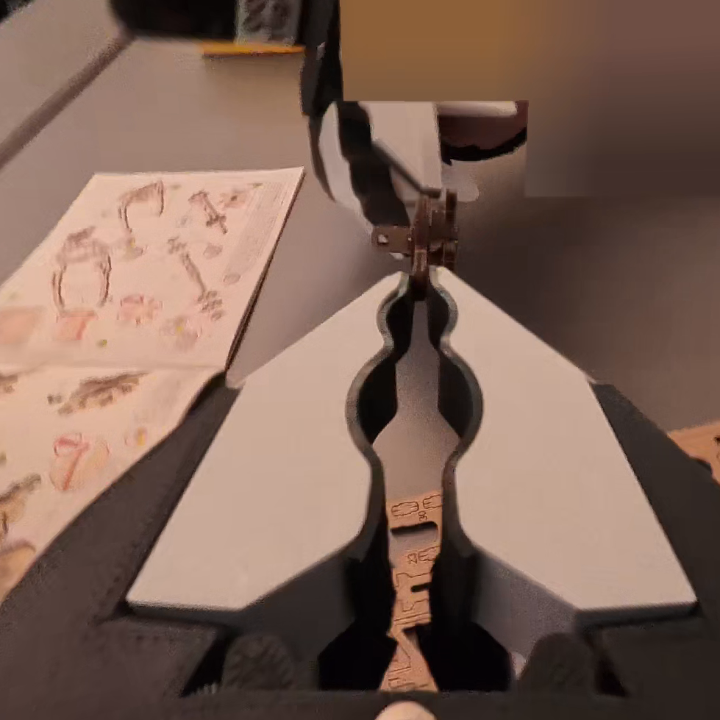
- Estimate the camera's range to the open instruction booklet at [101, 309]. Roughly is fine.
- 31 centimeters
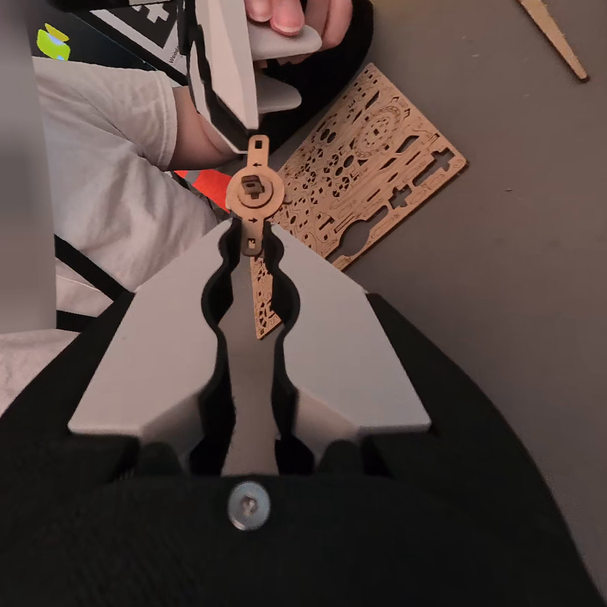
- Estimate the camera's range to the surface at [512, 215]. Roughly is fine.
- 17 centimeters
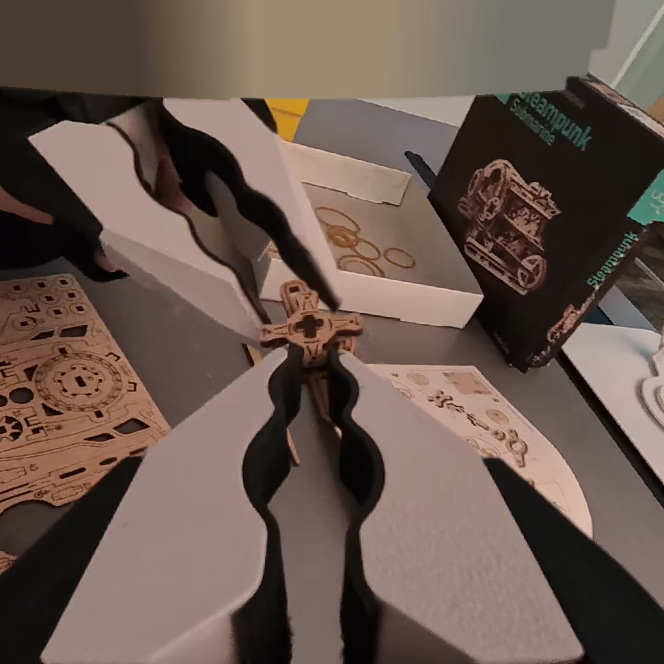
- Estimate the camera's range to the white tray at [412, 302]. Roughly is fine.
- 41 centimeters
